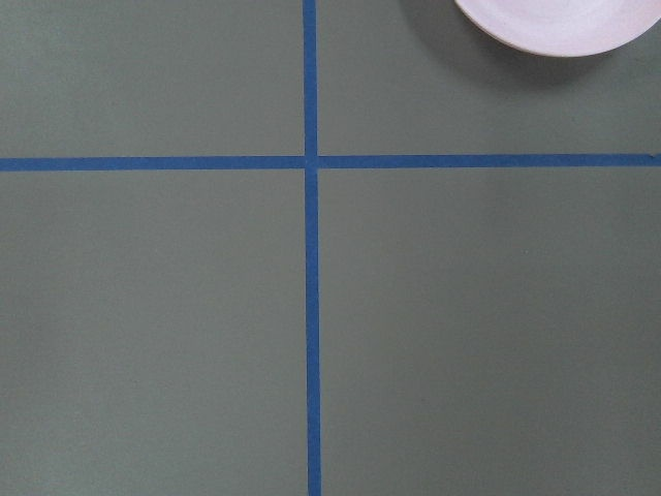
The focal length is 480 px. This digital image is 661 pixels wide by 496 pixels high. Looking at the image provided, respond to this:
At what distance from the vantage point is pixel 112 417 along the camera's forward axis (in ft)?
1.21

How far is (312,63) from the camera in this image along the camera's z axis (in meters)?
0.38

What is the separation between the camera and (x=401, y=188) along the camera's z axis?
14.77 inches

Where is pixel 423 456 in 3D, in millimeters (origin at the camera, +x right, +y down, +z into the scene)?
(73, 161, 373)

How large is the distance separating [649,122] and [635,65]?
46 mm

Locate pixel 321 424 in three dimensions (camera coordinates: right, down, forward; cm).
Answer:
(-0.7, 13.5, 37.2)

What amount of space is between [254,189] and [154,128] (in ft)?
0.30

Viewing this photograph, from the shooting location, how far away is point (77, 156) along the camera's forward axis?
0.37 meters

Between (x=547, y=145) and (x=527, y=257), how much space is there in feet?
0.30

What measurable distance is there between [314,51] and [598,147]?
23.6 cm

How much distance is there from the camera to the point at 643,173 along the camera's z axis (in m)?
0.38

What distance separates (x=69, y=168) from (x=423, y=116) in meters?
0.28

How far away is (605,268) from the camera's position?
1.236 ft

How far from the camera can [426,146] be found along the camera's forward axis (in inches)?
14.79

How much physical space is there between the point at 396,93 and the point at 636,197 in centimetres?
20.7

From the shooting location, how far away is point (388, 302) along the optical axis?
37.4 cm

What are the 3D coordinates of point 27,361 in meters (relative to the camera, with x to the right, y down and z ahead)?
(-0.235, 0.086, 0.370)

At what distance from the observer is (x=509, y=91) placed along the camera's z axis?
1.237 feet
